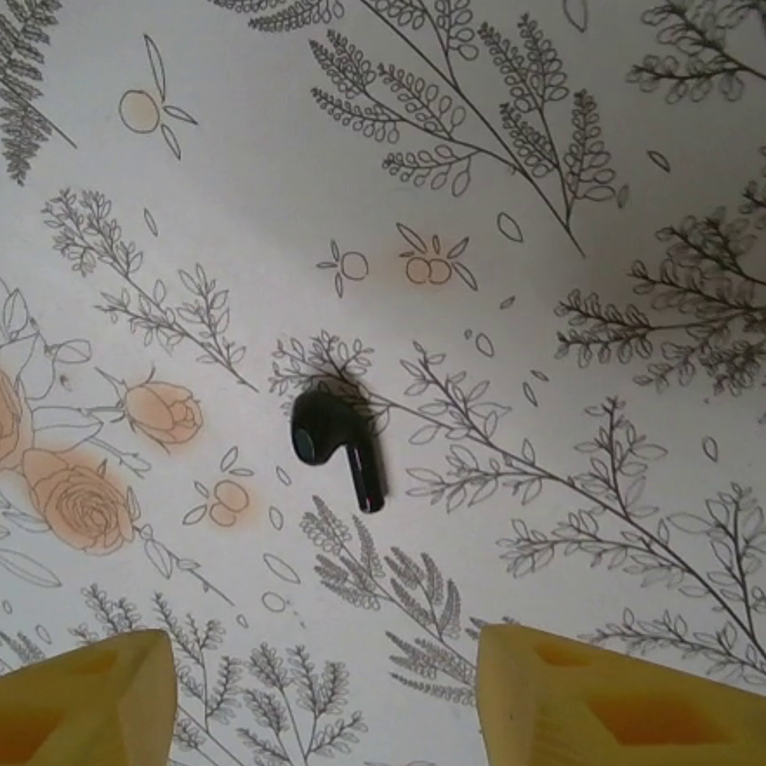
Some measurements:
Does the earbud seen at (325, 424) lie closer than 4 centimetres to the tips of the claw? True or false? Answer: False.
